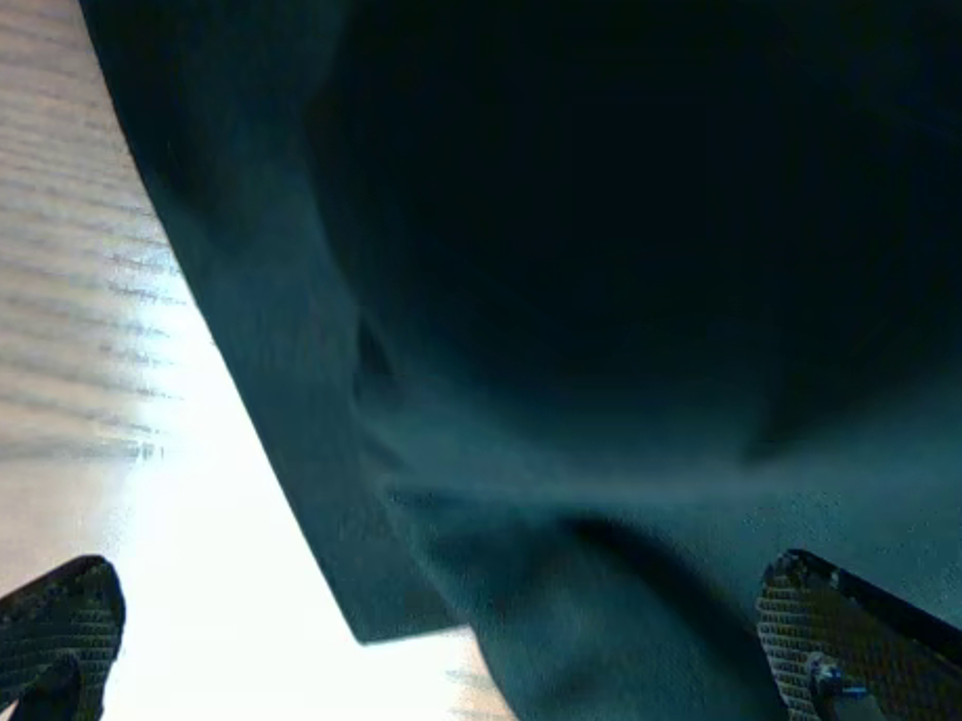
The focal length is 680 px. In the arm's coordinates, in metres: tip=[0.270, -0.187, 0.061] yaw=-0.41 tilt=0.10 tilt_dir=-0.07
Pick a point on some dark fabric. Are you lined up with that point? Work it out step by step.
Dark fabric: at (701, 204)
Where the gripper would land: (411, 390)
Offset right in the picture: about 0.058 m
Offset up in the picture: about 0.042 m
Picture right, in the arm's axes = (cos(yaw), sin(yaw)) = (cos(-0.41), sin(-0.41)) = (0.917, -0.399)
Picture up, in the arm's axes = (-sin(yaw), cos(yaw)) = (0.399, 0.917)
Move = offset right * picture right + offset up * picture up = 0.058 * (0.917, -0.399) + 0.042 * (0.399, 0.917) = (0.070, 0.015) m
Target = tip + move = (0.270, -0.187) + (0.070, 0.015) = (0.340, -0.172) m
Distance to move = sqrt(0.070^2 + 0.015^2) = 0.072 m
Lined up (within 0.02 m)? 0.072 >= 0.02, so no
